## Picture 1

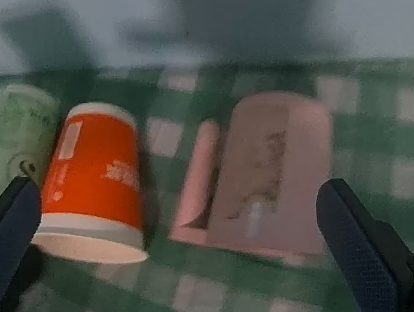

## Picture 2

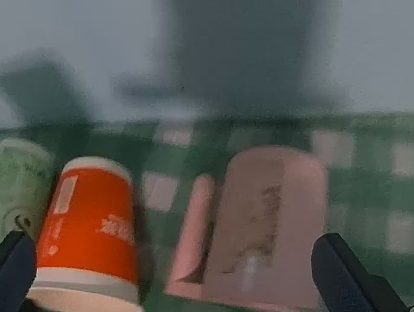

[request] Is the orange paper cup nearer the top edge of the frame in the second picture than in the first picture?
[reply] no
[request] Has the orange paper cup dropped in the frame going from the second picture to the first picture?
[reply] no
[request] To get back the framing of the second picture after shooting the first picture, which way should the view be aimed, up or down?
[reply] up
